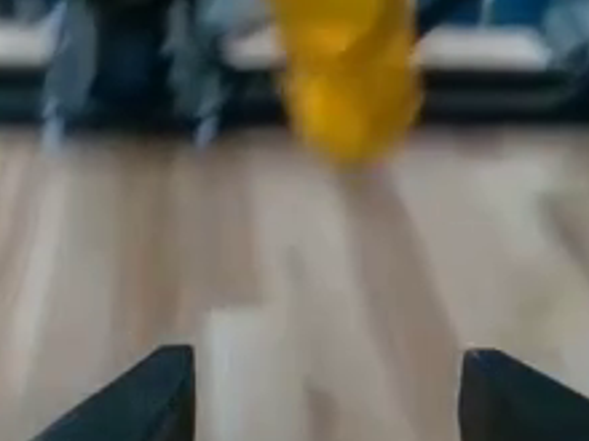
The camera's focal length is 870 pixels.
whether the spot at (277, 265) is farther from the viewer than the spot at (65, 41)
No.

is the spot at (314, 391) behind the spot at (309, 185) depth-wise
No.

Not the pixel distance, the real one: how far is the spot at (277, 265) from the spot at (309, 185)? Reply in plain English.
Close to 9.0 cm.

